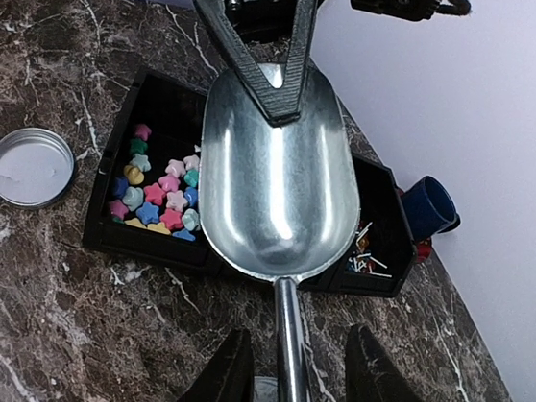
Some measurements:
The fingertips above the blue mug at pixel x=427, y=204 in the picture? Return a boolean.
False.

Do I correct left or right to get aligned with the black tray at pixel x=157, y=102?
Relative to the end effector, the black tray at pixel x=157, y=102 falls on the left.

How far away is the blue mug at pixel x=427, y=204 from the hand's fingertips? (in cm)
The gap from the gripper tips to the blue mug at pixel x=427, y=204 is around 41.2 centimetres.

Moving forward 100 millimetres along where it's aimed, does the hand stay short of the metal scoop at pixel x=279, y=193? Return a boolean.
False

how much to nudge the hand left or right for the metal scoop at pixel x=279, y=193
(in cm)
Taken left-right from the claw, the metal scoop at pixel x=279, y=193 is located 1.0 centimetres left.

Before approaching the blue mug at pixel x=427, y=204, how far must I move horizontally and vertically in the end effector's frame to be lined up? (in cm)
The in-plane displacement from the gripper axis to the blue mug at pixel x=427, y=204 amounts to 19.0 centimetres right and 15.4 centimetres down.

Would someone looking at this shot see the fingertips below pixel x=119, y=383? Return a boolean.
False.

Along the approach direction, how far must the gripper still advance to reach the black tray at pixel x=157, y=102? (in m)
The axial distance from the jaws to the black tray at pixel x=157, y=102 is 0.261 metres.

